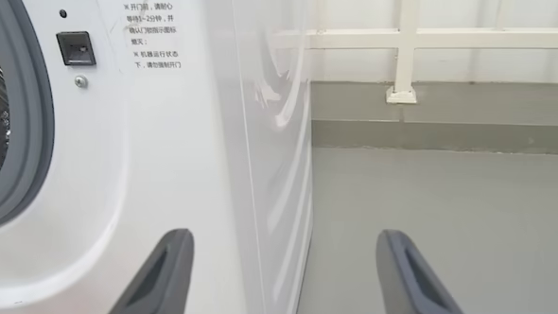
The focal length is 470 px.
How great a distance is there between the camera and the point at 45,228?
1.225 feet

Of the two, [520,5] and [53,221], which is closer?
[53,221]

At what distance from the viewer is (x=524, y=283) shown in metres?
0.669

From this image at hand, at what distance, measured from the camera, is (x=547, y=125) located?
91.8 cm

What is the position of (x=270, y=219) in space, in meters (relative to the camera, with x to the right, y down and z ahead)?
(-0.006, 0.059, 0.428)

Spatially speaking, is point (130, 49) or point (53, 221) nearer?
point (130, 49)

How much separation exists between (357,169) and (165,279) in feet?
2.860

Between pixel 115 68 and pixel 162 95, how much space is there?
0.101 ft

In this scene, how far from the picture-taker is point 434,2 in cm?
96.4

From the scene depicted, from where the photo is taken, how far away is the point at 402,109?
99.8 centimetres

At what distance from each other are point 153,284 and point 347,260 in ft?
2.178

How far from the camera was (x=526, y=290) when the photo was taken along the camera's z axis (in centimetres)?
65.7

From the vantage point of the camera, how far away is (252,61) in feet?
1.110

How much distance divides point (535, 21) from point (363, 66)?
357 millimetres

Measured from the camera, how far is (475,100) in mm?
1026

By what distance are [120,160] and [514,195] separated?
2.484ft

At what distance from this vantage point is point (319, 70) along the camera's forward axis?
1054 millimetres

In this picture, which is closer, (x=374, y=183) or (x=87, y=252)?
(x=87, y=252)

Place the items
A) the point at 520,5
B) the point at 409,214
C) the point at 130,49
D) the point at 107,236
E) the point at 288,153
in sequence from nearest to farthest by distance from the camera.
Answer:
the point at 130,49 < the point at 107,236 < the point at 288,153 < the point at 409,214 < the point at 520,5

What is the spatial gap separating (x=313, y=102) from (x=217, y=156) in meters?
0.768

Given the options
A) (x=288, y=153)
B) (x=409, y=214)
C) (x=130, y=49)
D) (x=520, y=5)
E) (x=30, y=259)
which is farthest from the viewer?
(x=520, y=5)

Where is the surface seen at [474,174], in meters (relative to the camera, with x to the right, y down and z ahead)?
(0.380, 0.035, 0.900)

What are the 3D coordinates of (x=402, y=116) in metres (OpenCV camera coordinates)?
(0.259, -0.083, 0.971)
